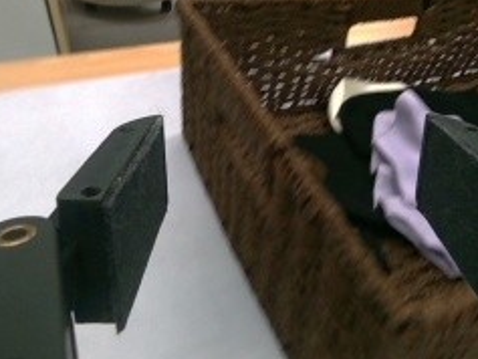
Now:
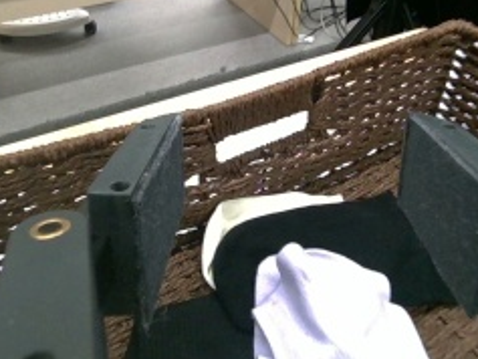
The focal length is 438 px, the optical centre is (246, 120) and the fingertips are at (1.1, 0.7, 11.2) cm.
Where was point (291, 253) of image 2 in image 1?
[408, 97]
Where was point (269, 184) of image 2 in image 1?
[378, 73]
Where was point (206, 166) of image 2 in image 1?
[339, 43]
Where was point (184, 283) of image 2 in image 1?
[312, 131]
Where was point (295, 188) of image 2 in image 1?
[397, 82]
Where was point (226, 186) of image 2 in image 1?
[350, 64]
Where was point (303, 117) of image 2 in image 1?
[413, 23]
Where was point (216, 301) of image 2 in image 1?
[343, 138]
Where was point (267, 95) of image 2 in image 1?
out of view
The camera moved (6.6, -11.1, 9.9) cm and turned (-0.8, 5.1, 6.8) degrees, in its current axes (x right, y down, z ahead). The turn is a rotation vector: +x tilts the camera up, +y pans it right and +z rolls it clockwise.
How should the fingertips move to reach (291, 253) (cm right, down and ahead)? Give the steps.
Match in image 1: (408, 97)
Lens distortion: small
Corrected for the turn = (408, 97) rotated by (0.8, -5.1, -6.8) degrees = (361, 75)
Shift in y = 75 - 253 = -178 px
Pixels from centre = 75 - 120 = -45 px
Depth = (focal length × move down - pixels from centre × move ahead) / shift = (438 × (-11.1) - (-45) × 9.9) / (-178) = (-4861.8 - (-445.5)) / (-178) = -4416.3 / (-178) = 24.8 cm
Right of the camera = (x - centre x) × depth / focal length = (291 - 246) × 24.8 / 438 = 2.5 cm
Down from the camera = (y - centre y) × depth / focal length = (253 - 120) × 24.8 / 438 = 7.5 cm
From the fingertips = (right, down, depth) - fingertips = (2.5, 7.5, 24.8) - (1.1, 0.7, 11.2) = (1.4, 6.8, 13.6) cm
Between the fingers? no
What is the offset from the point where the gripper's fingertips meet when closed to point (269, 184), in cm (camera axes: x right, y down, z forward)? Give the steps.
Match in image 1: (378, 73)
Lens distortion: small
Corrected for the turn = (378, 73) rotated by (0.8, -5.1, -6.8) degrees = (330, 55)
Shift in y = 55 - 184 = -129 px
Pixels from centre = 55 - 120 = -65 px
Depth = (focal length × move down - pixels from centre × move ahead) / shift = (438 × (-11.1) - (-65) × 9.9) / (-129) = (-4861.8 - (-643.5)) / (-129) = -4218.3 / (-129) = 32.7 cm
Right of the camera = (x - centre x) × depth / focal length = (269 - 246) × 32.7 / 438 = 1.7 cm
Down from the camera = (y - centre y) × depth / focal length = (184 - 120) × 32.7 / 438 = 4.8 cm
From the fingertips = (right, down, depth) - fingertips = (1.7, 4.8, 32.7) - (1.1, 0.7, 11.2) = (0.6, 4.1, 21.5) cm
Between the fingers? no
